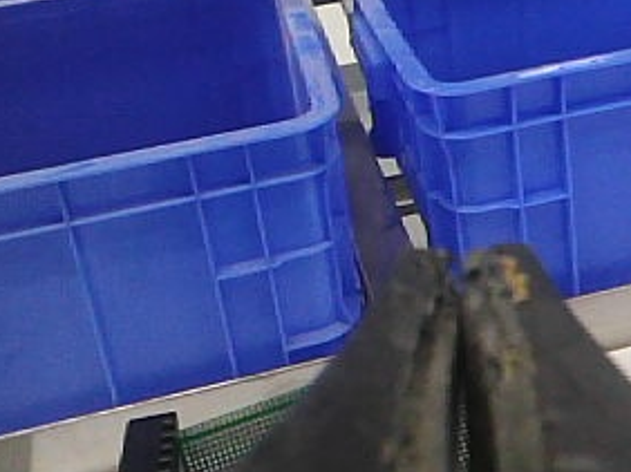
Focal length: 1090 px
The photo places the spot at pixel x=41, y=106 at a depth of 0.869 m.
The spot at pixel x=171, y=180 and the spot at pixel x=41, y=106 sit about 0.331 m from each other.
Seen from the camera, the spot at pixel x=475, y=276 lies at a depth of 0.112 m.
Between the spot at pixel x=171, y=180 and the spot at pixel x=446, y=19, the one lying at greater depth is the spot at pixel x=446, y=19.
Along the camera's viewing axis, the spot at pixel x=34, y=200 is 0.572 m out.
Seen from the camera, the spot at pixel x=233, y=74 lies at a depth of 0.869 m.
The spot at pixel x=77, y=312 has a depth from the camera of 0.609 m.
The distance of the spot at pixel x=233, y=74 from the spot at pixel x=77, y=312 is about 0.313 m.
